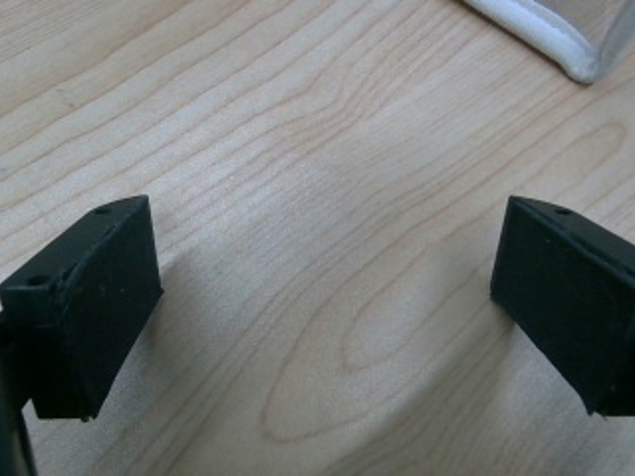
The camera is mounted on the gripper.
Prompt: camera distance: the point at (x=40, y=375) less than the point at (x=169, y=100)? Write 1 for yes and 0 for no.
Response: 1

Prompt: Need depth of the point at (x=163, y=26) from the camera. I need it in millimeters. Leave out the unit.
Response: 140

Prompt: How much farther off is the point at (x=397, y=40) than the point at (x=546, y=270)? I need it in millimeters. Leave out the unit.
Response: 61

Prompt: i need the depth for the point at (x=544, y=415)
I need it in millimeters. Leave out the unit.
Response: 99

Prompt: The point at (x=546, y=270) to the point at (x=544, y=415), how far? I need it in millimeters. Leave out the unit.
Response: 39

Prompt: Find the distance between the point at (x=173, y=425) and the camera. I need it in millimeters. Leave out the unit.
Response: 94

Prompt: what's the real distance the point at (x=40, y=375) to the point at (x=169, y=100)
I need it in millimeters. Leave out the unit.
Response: 89

